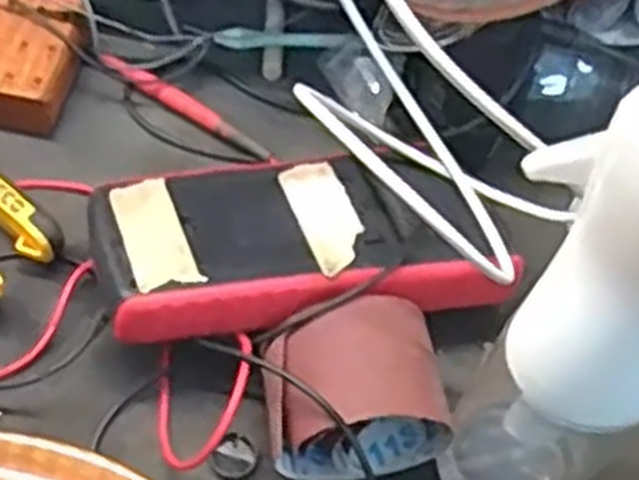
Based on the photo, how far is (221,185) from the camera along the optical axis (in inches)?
16.39

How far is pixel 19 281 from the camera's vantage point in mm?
415

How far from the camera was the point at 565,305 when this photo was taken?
29.6cm

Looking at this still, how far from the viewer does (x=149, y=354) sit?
1.290ft

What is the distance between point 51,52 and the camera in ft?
1.506

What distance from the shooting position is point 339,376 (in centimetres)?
35.4

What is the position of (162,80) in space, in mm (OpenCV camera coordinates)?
(-79, -76, 474)

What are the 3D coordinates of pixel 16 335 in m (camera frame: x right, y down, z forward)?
(-0.132, 0.041, 0.400)

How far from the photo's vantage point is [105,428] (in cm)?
38.0

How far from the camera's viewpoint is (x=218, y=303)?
0.369 metres

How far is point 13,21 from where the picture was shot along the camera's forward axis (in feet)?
1.560

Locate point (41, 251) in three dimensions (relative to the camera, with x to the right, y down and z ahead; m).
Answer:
(-0.122, 0.005, 0.408)
